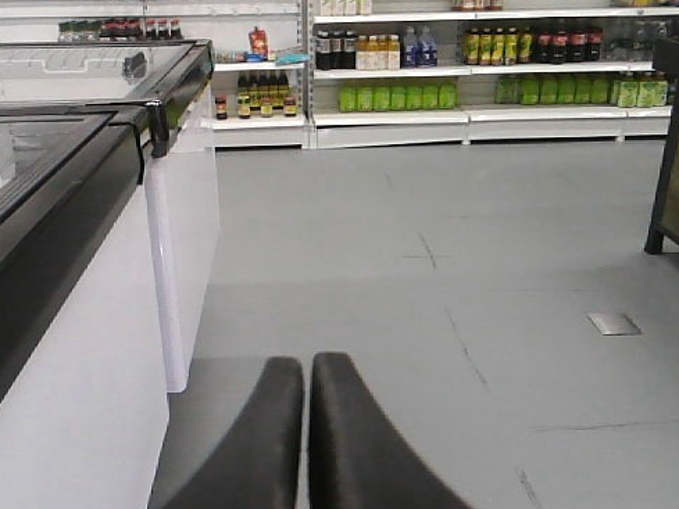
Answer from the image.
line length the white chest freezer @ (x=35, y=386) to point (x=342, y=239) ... 2.18 m
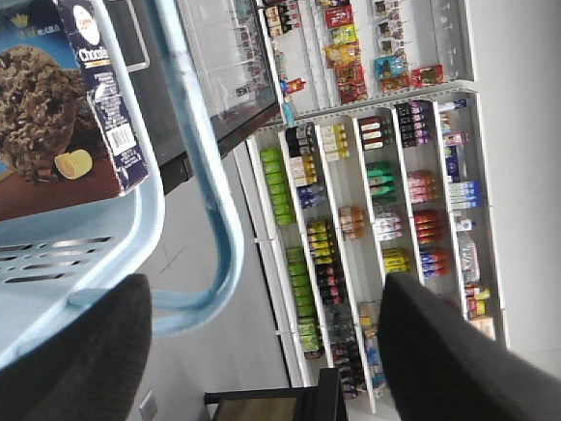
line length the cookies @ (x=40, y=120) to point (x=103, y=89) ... 0.04 m
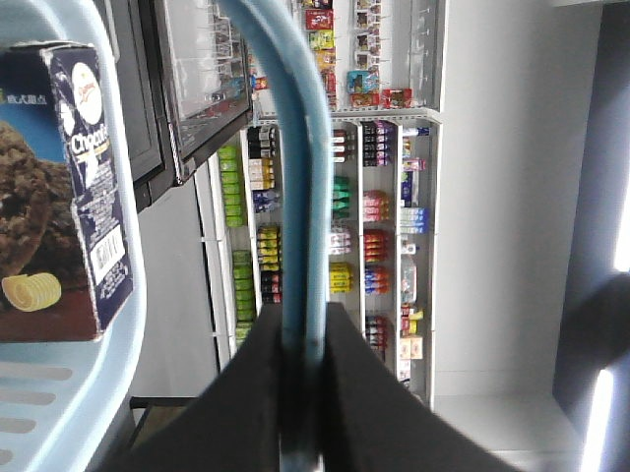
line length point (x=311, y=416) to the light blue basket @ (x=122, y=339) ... 0.18 m
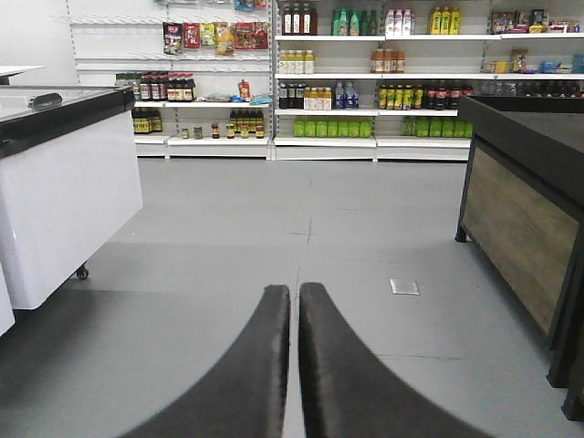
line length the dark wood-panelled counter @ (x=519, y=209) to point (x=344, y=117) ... 2.51 m
